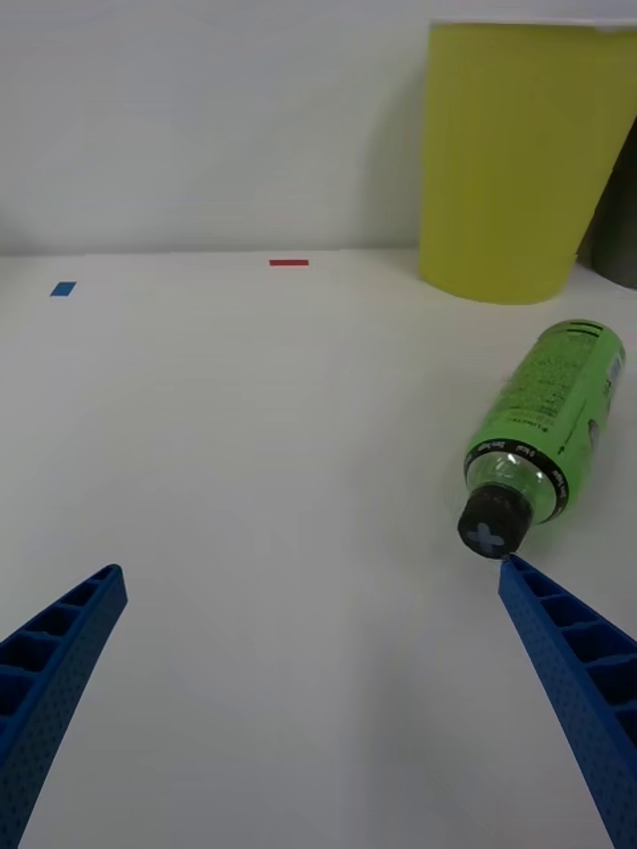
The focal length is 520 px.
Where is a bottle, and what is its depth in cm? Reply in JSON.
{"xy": [538, 443], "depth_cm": 26.1}
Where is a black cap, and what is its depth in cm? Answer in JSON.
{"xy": [491, 520], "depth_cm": 24.6}
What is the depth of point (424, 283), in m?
0.57
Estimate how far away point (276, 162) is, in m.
0.59
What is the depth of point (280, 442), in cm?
35.1
